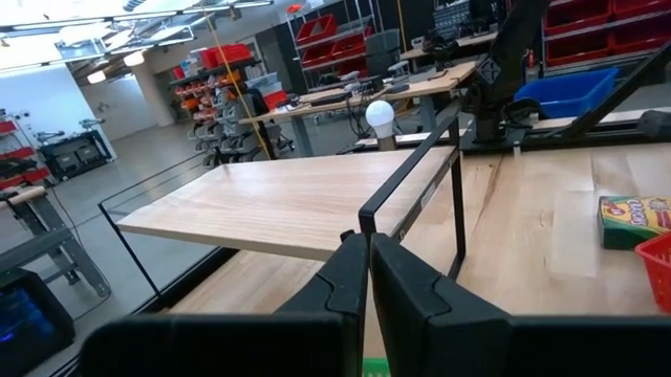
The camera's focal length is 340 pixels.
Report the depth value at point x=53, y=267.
243.5 centimeters.
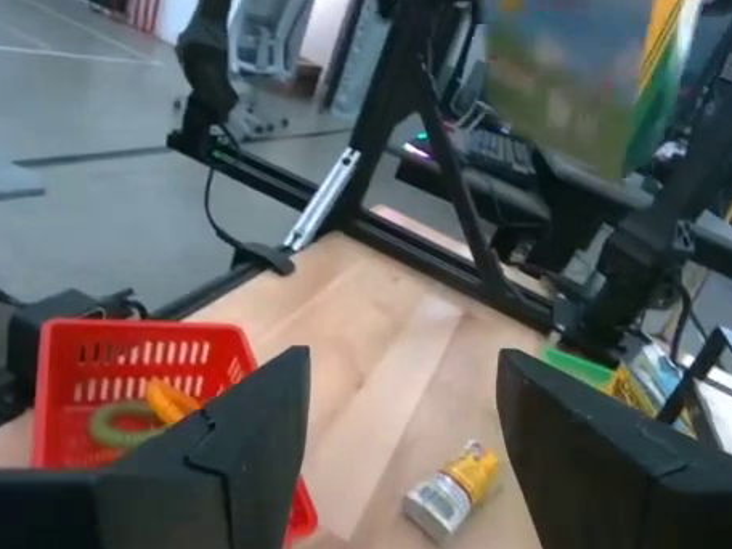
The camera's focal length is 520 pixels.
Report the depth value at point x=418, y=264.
67.3 centimeters.
